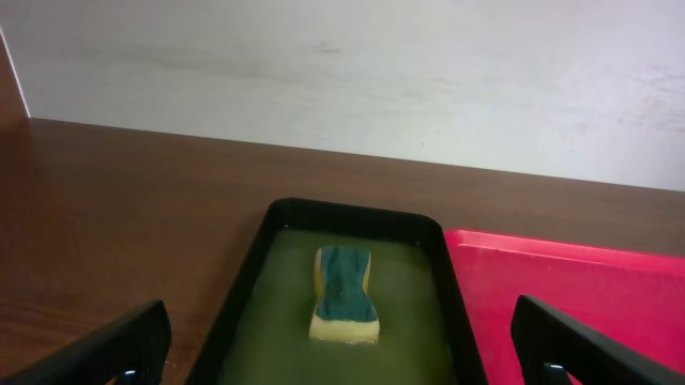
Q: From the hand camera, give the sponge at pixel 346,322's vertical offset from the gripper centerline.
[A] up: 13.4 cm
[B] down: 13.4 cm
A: B
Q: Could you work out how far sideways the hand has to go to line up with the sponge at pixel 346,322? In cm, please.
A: right: 0.3 cm
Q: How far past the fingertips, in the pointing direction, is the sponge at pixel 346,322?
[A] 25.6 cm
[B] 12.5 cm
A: B
